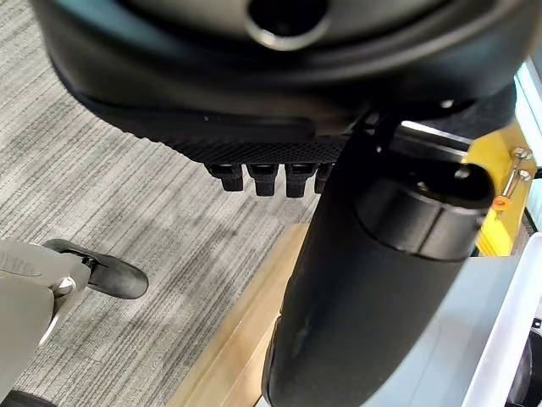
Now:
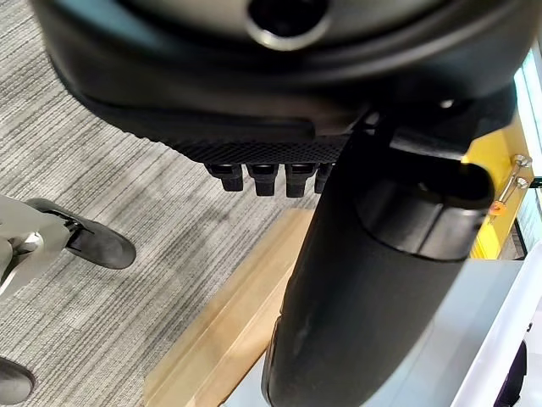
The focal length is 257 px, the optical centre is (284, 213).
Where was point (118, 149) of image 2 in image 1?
[126, 186]
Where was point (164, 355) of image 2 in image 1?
[182, 381]
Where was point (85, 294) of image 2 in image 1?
[104, 326]
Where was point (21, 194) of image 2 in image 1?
[40, 237]
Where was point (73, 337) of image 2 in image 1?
[94, 369]
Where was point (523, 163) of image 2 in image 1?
[523, 155]
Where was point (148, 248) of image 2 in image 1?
[160, 275]
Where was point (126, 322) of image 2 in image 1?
[144, 350]
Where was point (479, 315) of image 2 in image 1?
[482, 314]
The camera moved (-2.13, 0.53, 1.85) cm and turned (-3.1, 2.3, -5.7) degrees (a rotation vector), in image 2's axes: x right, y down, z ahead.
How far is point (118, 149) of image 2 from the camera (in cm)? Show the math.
In image 1: (126, 186)
Lens distortion: small
Without the rotation = (126, 186) rotated by (3.1, -2.3, 5.7) degrees = (114, 154)
Parallax in y = 154 - 149 = 5 px, too small to triangulate
Depth ≈ 52.8 cm
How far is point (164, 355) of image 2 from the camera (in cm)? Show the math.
In image 1: (182, 381)
Lens distortion: small
Without the rotation = (182, 381) rotated by (3.1, -2.3, 5.7) degrees = (158, 353)
Parallax in x = 158 - 164 = -6 px, too small to triangulate
Depth ≈ 56.4 cm
